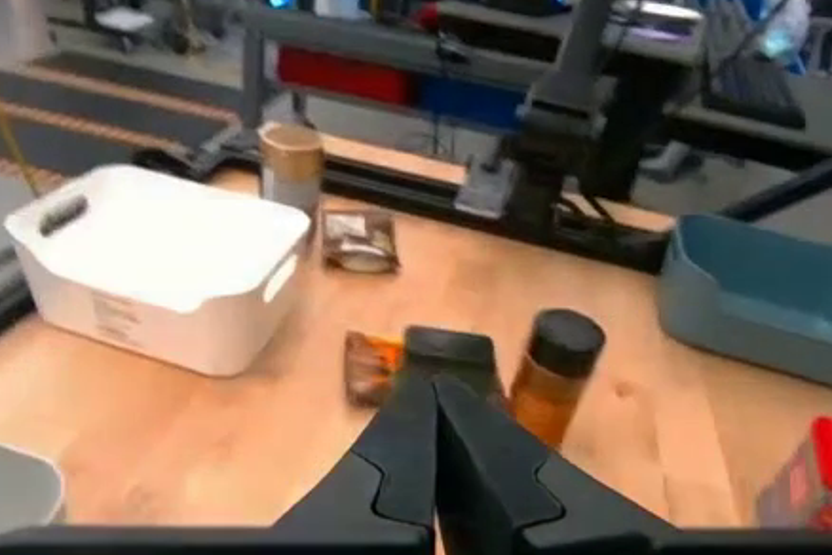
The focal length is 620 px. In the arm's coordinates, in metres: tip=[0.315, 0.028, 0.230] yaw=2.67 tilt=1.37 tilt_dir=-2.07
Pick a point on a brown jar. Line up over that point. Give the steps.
Brown jar: at (565, 344)
Spot straight below the gripper: below the picture
Gap right in the picture ≈ 0.124 m
Gap up in the picture ≈ 0.217 m
Picture right, in the arm's axes = (cos(yaw), sin(yaw)) = (cos(2.67), sin(2.67)) = (-0.891, 0.454)
Picture up, in the arm's axes = (-sin(yaw), cos(yaw)) = (-0.454, -0.891)
Move = gap right × picture right + gap up × picture up = 0.124 × (-0.891, 0.454) + 0.217 × (-0.454, -0.891) = (-0.209, -0.137) m
Target = tip + move = (0.315, 0.028) + (-0.209, -0.137) = (0.106, -0.109) m
Distance to move = √((-0.209)² + (-0.137)²) = 0.250 m
Lined up before the move (within 0.02 m)? 0.250 ≥ 0.02, so no
